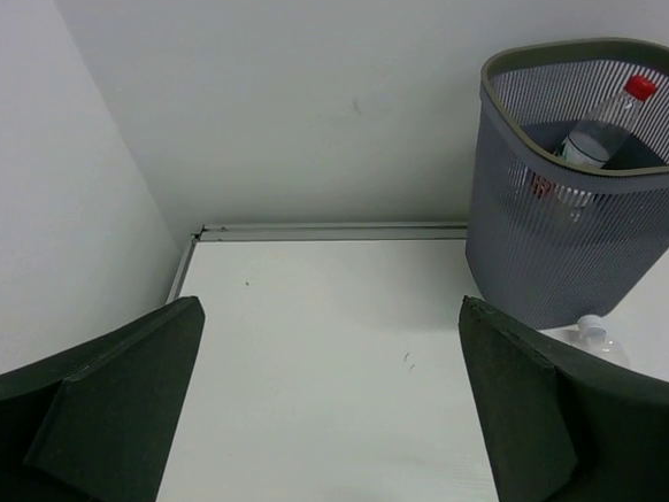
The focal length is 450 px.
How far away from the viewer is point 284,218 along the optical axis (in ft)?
2.778

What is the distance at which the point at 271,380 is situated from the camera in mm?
609

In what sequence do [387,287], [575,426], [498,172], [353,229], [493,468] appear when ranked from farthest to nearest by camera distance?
[353,229] → [387,287] → [498,172] → [493,468] → [575,426]

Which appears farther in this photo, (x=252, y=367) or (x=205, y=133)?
(x=205, y=133)

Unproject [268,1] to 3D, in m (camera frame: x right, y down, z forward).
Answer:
(-0.084, -0.316, 0.568)

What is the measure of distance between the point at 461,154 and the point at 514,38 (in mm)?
188

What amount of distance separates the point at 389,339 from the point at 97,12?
58.7 cm

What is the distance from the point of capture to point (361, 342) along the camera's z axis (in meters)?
0.637

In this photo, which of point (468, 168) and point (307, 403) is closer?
point (307, 403)

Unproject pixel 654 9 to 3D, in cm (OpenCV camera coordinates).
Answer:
(39.7, -29.9, 54.2)

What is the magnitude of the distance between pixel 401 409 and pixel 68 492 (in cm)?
53.0

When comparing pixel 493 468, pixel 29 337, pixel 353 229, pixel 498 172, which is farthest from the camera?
pixel 353 229

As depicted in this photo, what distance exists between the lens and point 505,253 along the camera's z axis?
552 mm

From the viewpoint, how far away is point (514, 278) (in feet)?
1.848

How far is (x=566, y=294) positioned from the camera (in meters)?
0.555

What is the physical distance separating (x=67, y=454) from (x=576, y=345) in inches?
25.83

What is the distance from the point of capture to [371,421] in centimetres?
56.2

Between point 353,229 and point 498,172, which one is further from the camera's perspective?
point 353,229

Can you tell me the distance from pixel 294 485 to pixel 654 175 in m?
0.491

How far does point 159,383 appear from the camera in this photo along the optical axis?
11.8 cm

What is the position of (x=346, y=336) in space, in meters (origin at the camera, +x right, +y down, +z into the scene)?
(0.018, 0.122, 0.646)

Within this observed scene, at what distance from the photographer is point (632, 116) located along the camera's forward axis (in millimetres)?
578

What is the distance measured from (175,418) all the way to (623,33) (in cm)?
68.8
